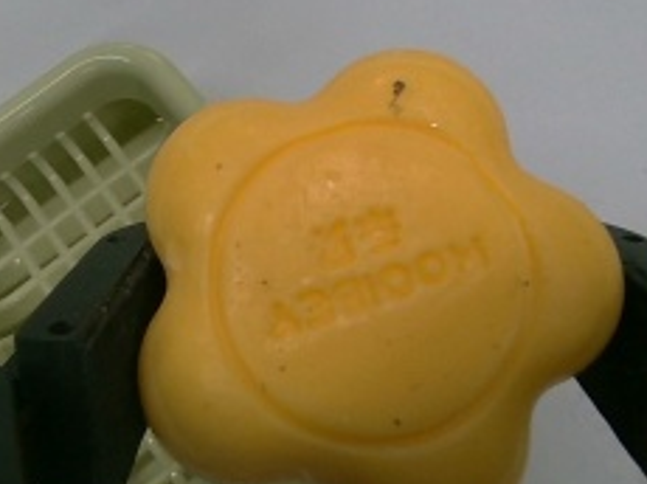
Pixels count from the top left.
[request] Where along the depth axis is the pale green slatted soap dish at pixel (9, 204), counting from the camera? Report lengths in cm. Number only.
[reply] 16.2
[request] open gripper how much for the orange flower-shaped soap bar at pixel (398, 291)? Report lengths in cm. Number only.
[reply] 5.5
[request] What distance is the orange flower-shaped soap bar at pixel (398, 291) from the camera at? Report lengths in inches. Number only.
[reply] 2.7
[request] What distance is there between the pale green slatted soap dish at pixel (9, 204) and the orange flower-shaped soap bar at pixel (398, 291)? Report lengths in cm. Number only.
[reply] 13.0
